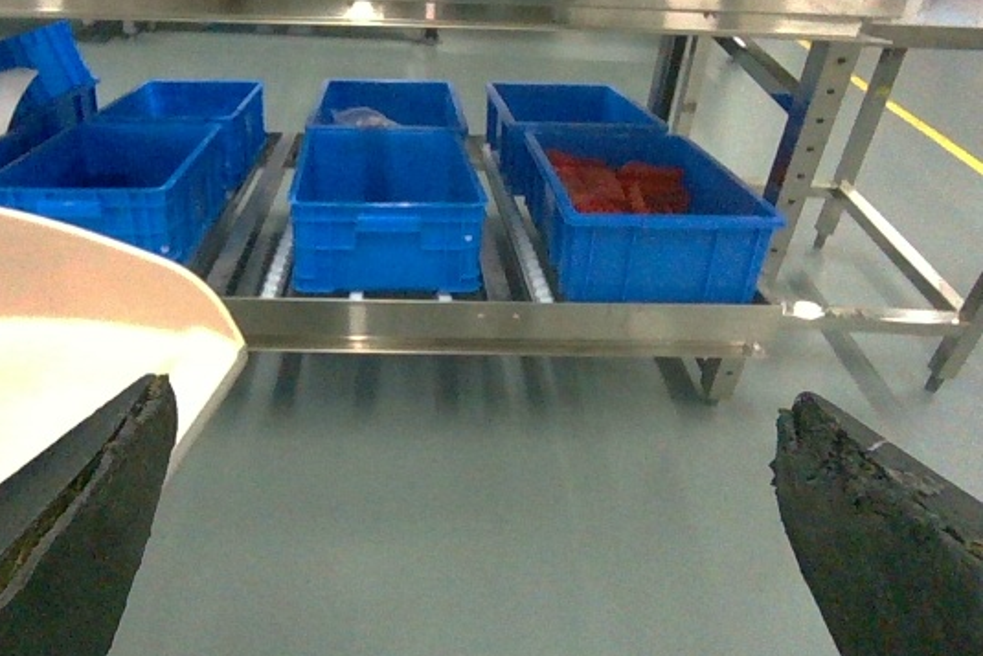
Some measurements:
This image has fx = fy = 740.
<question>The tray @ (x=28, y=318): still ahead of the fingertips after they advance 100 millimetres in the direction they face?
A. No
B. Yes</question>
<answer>B</answer>
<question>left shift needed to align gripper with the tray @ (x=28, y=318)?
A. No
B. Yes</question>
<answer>B</answer>
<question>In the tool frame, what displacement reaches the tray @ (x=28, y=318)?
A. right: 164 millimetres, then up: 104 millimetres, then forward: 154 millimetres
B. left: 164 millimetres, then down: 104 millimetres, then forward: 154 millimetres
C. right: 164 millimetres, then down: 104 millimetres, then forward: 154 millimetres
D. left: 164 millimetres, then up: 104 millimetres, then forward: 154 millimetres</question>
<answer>B</answer>
